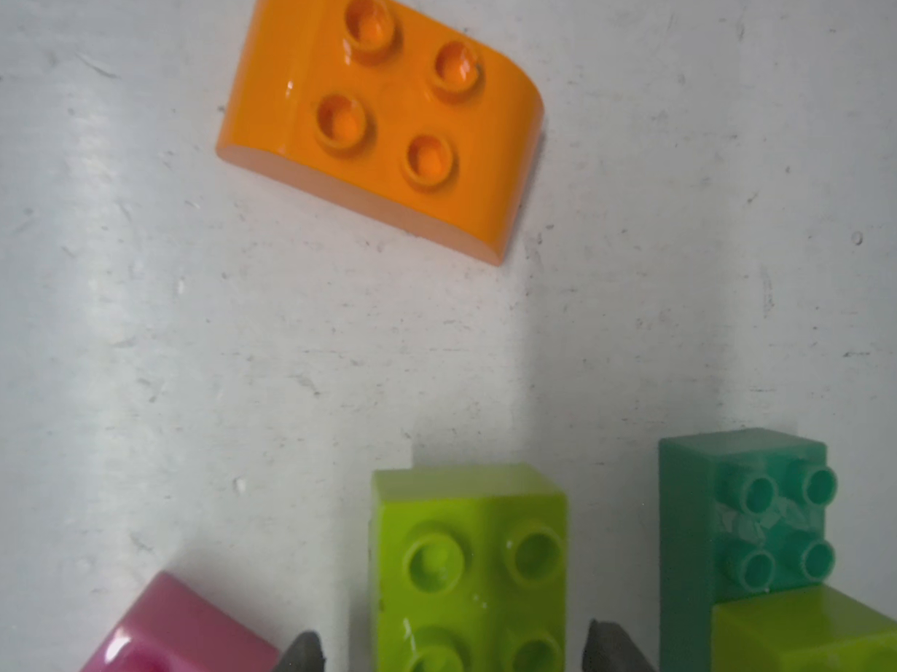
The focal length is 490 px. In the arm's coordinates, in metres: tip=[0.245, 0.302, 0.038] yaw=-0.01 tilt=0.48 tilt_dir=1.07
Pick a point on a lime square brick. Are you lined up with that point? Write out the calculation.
Lime square brick: pixel (471, 579)
Where the gripper would land: (436, 647)
Gap right in the picture ≈ 0.004 m
Gap up in the picture ≈ 0.016 m
Picture right, in the arm's axes = (cos(yaw), sin(yaw)) = (cos(-0.01), sin(-0.01)) = (1.000, -0.010)
Picture up, in the arm's axes = (-sin(yaw), cos(yaw)) = (0.010, 1.000)
Move = gap right * picture right + gap up * picture up = 0.004 * (1.000, -0.010) + 0.016 * (0.010, 1.000) = (0.004, 0.016) m
Target = tip + move = (0.245, 0.302) + (0.004, 0.016) = (0.249, 0.318) m
Distance to move = sqrt(0.004^2 + 0.016^2) = 0.016 m
Lined up (within 0.02 m)? 0.016 < 0.02, so yes
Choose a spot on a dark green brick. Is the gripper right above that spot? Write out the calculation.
Dark green brick: pixel (752, 513)
Where the gripper would land: (436, 647)
Gap right in the picture ≈ 0.072 m
Gap up in the picture ≈ 0.020 m
Picture right, in the arm's axes = (cos(yaw), sin(yaw)) = (cos(-0.01), sin(-0.01)) = (1.000, -0.010)
Picture up, in the arm's axes = (-sin(yaw), cos(yaw)) = (0.010, 1.000)
Move = gap right * picture right + gap up * picture up = 0.072 * (1.000, -0.010) + 0.020 * (0.010, 1.000) = (0.072, 0.019) m
Target = tip + move = (0.245, 0.302) + (0.072, 0.019) = (0.317, 0.321) m
Distance to move = sqrt(0.072^2 + 0.019^2) = 0.074 m
Lined up (within 0.02 m)? 0.074 >= 0.02, so no
